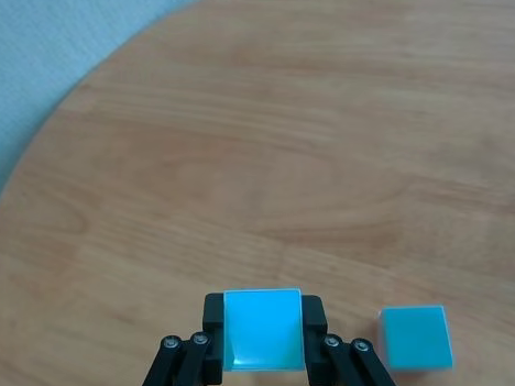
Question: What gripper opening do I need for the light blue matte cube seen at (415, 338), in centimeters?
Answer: 3.2 cm

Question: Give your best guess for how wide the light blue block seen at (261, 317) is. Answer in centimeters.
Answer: 2.8 cm

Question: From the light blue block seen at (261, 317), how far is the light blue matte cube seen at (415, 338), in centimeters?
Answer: 10.1 cm

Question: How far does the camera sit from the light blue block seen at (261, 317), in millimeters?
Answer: 159 mm

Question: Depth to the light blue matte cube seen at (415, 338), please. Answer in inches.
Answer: 8.5 in

